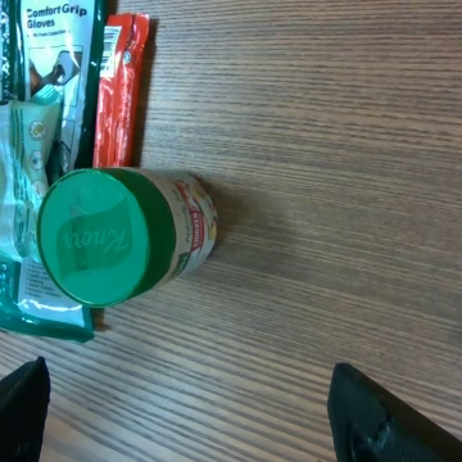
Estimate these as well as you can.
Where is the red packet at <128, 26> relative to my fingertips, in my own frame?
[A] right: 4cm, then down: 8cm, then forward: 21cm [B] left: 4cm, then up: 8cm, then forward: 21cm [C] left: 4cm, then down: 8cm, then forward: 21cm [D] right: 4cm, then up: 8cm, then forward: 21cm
B

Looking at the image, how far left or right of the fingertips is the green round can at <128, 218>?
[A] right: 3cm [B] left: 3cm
B

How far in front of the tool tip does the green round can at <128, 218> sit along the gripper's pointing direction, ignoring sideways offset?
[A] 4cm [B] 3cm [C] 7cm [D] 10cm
D

